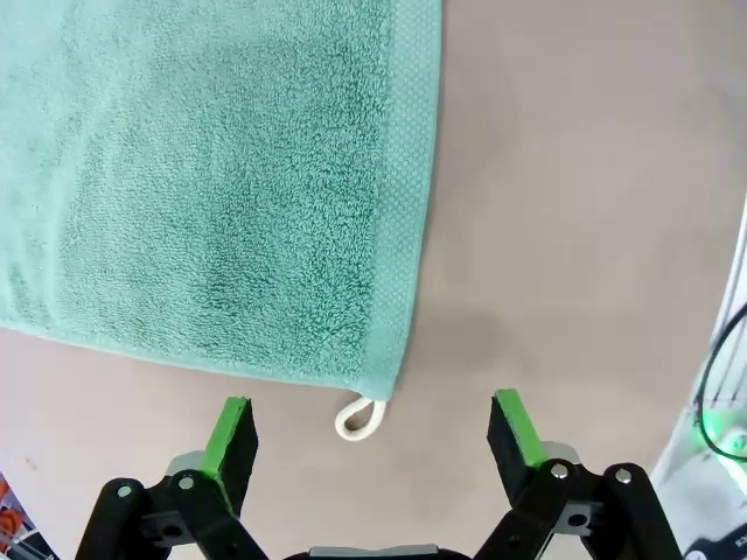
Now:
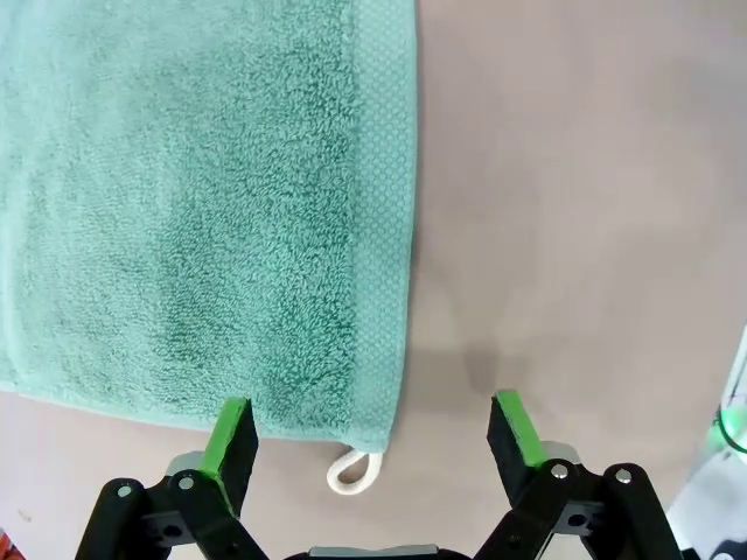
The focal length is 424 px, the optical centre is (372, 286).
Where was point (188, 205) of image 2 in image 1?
[239, 174]
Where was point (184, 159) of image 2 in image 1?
[238, 135]
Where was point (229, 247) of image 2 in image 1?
[271, 212]
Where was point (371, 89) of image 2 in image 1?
[401, 91]
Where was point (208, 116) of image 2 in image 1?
[262, 100]
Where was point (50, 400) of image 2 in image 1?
[82, 344]
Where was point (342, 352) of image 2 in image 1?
[360, 308]
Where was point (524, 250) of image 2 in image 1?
[518, 232]
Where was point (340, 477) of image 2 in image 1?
[346, 423]
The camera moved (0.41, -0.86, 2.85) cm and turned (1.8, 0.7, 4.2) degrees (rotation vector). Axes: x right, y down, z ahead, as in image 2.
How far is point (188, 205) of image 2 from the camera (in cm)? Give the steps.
In image 1: (239, 174)
Lens distortion: too large to triangulate
Estimated depth ≈ 13.6 cm
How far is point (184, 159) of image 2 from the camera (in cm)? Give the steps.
In image 1: (238, 135)
Lens distortion: too large to triangulate
Estimated depth ≈ 13.1 cm
